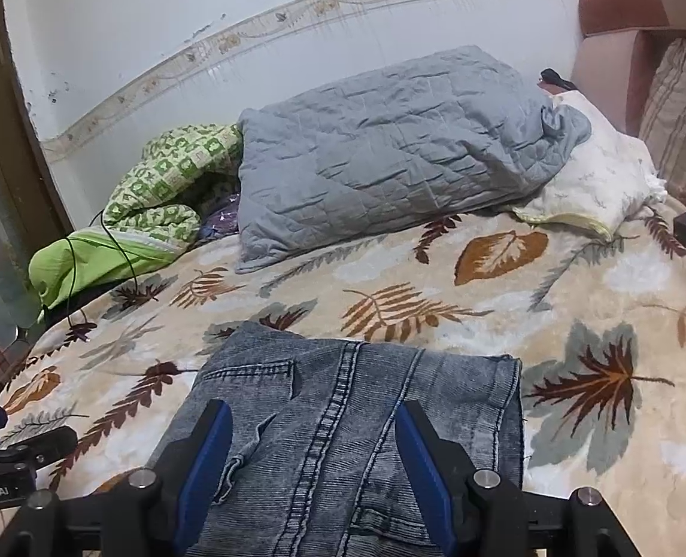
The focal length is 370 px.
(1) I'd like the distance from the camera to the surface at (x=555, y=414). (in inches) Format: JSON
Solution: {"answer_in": 8.6}
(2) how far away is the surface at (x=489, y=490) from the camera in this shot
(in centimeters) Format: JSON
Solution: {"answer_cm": 6.8}
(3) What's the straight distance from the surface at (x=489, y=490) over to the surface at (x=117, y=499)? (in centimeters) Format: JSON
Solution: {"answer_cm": 8.4}
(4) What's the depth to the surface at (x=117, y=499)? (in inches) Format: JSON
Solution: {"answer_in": 2.3}
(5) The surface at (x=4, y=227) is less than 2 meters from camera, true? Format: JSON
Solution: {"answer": true}
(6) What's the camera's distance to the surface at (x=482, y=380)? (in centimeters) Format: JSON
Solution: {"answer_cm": 21.7}
